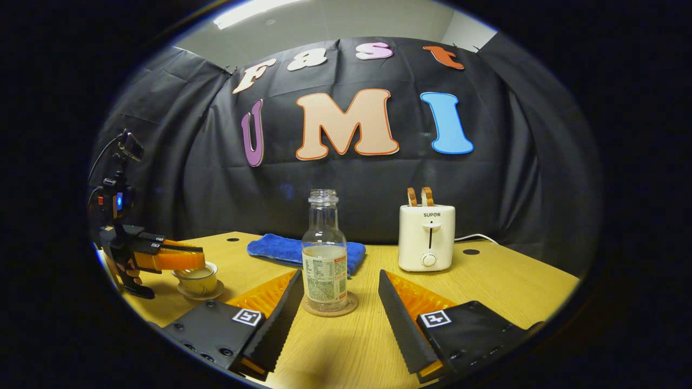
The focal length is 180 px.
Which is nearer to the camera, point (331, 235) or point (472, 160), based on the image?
point (331, 235)

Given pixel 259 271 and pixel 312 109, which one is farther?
pixel 312 109

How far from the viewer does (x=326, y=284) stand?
20.5cm

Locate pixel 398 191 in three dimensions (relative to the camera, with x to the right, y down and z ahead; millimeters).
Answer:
(180, -29, 570)

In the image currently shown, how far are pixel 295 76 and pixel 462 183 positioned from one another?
0.945 m

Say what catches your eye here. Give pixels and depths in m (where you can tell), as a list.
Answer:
- teacup (198, 281)
- coaster (330, 308): 0.210 m
- bottle (325, 260): 0.204 m
- white toaster (427, 238): 0.327 m

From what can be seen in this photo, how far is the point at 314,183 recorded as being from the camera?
0.648 m

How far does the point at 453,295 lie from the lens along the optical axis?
21.9cm

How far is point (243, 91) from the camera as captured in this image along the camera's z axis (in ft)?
2.510

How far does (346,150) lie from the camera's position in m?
0.599

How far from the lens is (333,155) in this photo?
0.616 meters

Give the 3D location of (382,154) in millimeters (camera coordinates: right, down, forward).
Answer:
(126, -175, 570)

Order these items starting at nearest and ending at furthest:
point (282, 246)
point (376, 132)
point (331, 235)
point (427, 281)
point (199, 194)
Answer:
point (331, 235) → point (427, 281) → point (282, 246) → point (376, 132) → point (199, 194)

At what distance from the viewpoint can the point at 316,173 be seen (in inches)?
25.30

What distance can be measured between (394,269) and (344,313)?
0.216 meters

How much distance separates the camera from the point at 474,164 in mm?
485

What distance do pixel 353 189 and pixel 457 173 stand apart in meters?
0.380

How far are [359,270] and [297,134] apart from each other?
61.4cm
